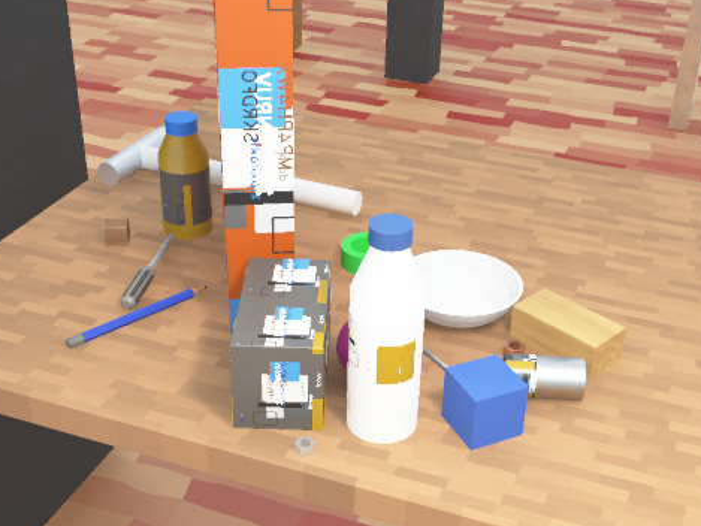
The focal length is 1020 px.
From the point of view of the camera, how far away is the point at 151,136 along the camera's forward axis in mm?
1140

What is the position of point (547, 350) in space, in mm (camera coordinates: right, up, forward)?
(161, -72, 834)

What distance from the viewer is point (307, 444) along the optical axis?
28.85 inches

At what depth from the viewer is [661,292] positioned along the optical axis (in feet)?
3.046

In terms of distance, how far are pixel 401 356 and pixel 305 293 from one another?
0.107 m

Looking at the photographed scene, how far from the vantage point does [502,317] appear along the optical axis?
34.89 inches

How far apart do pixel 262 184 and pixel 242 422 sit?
18.2 centimetres

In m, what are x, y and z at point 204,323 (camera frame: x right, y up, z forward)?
(-0.124, -0.051, 0.868)

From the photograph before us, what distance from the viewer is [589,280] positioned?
94.4cm

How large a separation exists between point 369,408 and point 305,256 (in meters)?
0.275

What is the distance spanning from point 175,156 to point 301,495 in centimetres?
37.1

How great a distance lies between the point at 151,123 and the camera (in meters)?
2.888

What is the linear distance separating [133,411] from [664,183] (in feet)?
2.157

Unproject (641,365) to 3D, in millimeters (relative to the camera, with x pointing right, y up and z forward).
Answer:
(238, -83, 829)

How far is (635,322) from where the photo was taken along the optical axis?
88.4cm

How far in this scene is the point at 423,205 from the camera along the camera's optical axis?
1.069 metres

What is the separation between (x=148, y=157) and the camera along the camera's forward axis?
3.639ft
